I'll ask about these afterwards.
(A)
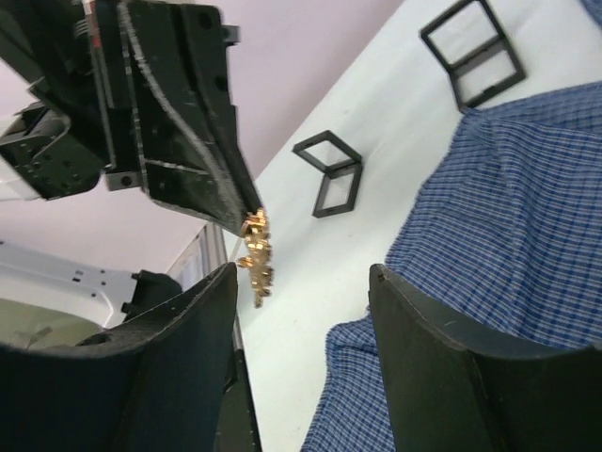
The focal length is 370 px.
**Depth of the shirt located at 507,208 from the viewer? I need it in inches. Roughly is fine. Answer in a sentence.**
In camera coordinates, the shirt located at 507,208 has a depth of 12 inches.

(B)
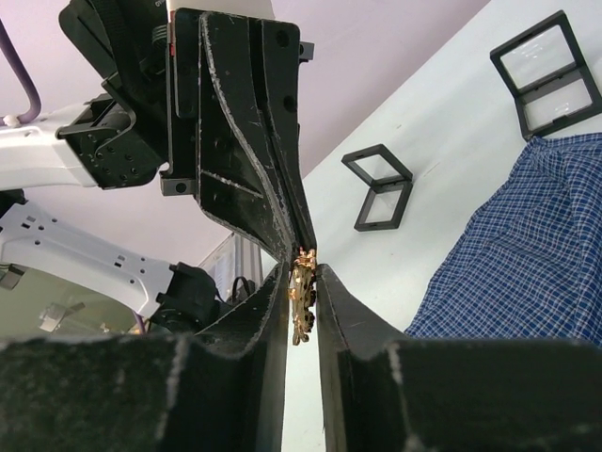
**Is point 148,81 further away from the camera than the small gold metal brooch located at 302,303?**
Yep

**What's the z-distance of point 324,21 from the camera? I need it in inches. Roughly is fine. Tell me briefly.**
Point 324,21 sits 24 inches from the camera.

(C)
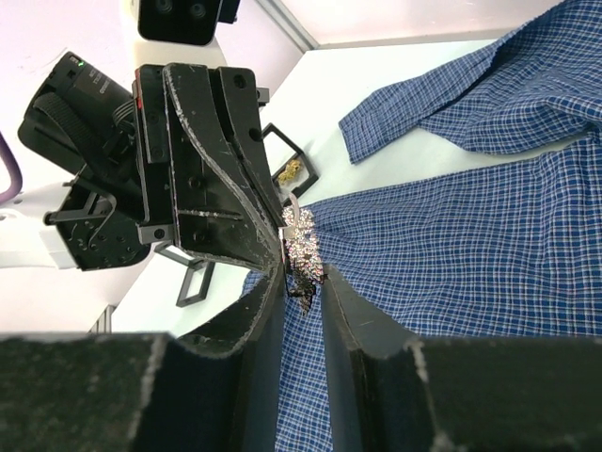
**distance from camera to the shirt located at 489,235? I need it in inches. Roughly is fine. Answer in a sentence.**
The camera sees the shirt located at 489,235 at a depth of 11 inches.

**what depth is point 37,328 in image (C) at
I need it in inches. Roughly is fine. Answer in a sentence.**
The z-distance from the camera to point 37,328 in image (C) is 31 inches.

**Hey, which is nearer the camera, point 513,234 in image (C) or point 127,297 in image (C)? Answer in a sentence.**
The nearer to the camera, of point 513,234 in image (C) and point 127,297 in image (C), is point 513,234 in image (C).

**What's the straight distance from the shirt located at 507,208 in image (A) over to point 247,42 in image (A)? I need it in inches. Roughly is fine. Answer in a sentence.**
The shirt located at 507,208 in image (A) and point 247,42 in image (A) sit about 21 inches from each other.

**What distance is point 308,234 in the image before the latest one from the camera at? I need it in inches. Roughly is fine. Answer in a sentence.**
Looking through the camera, point 308,234 in the image before the latest one is about 6 inches away.

